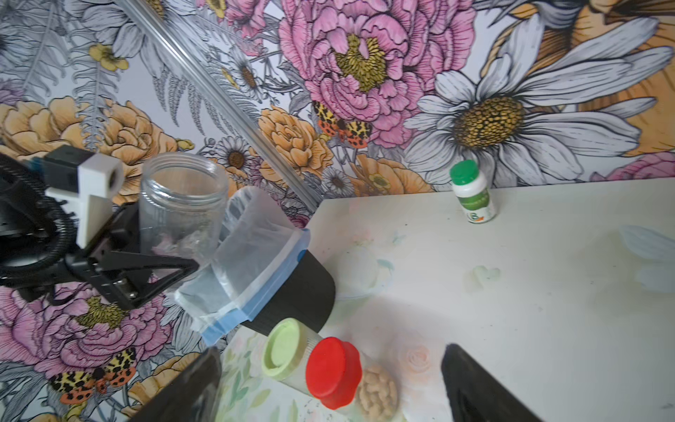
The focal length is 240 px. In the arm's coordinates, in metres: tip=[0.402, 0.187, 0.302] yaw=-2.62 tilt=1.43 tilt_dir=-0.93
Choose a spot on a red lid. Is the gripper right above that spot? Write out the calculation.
Red lid: at (334, 372)
Spot straight below the gripper: below the image
Offset right in the image: about -0.122 m
Offset up in the image: about 0.075 m
Image right, in the arm's axes = (cos(yaw), sin(yaw)) = (cos(-2.62), sin(-2.62)) = (-0.867, -0.498)
Image up, in the arm's axes = (-sin(yaw), cos(yaw)) = (0.498, -0.867)
Move = offset right * image right + offset up * image up = -0.122 * (-0.867, -0.498) + 0.075 * (0.498, -0.867) = (0.143, -0.004) m
Target = tip + move = (0.402, 0.187) + (0.143, -0.004) = (0.545, 0.183) m
Distance to move = sqrt(0.143^2 + (-0.004)^2) = 0.143 m
Lined up (within 0.02 m)? 0.143 >= 0.02, so no
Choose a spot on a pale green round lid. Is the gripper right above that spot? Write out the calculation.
Pale green round lid: at (287, 339)
Spot straight below the gripper: below the image
Offset right in the image: about -0.209 m
Offset up in the image: about 0.138 m
Image right, in the arm's axes = (cos(yaw), sin(yaw)) = (cos(-2.62), sin(-2.62)) = (-0.867, -0.498)
Image up, in the arm's axes = (-sin(yaw), cos(yaw)) = (0.498, -0.867)
Move = offset right * image right + offset up * image up = -0.209 * (-0.867, -0.498) + 0.138 * (0.498, -0.867) = (0.250, -0.016) m
Target = tip + move = (0.402, 0.187) + (0.250, -0.016) = (0.652, 0.171) m
Distance to move = sqrt(0.250^2 + (-0.016)^2) = 0.251 m
Lined up (within 0.02 m)? 0.251 >= 0.02, so no
